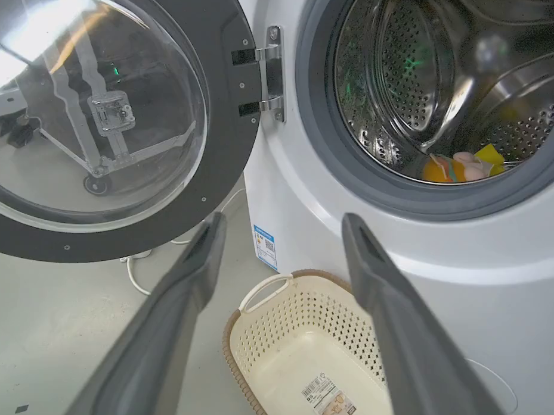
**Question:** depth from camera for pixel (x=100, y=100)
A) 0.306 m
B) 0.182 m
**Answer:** A

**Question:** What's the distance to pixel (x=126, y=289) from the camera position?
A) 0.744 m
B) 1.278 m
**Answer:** A

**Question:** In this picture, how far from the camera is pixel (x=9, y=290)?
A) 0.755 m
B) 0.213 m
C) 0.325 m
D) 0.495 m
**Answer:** A

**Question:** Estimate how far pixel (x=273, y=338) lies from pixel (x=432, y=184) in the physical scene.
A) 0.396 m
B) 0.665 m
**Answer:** A

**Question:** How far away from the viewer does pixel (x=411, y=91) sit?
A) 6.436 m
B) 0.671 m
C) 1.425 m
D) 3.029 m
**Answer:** B

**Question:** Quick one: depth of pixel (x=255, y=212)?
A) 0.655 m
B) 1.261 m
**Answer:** A

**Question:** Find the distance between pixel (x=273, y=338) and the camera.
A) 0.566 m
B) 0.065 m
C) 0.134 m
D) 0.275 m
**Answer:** A

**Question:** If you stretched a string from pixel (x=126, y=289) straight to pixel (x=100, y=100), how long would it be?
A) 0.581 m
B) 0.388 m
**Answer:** A

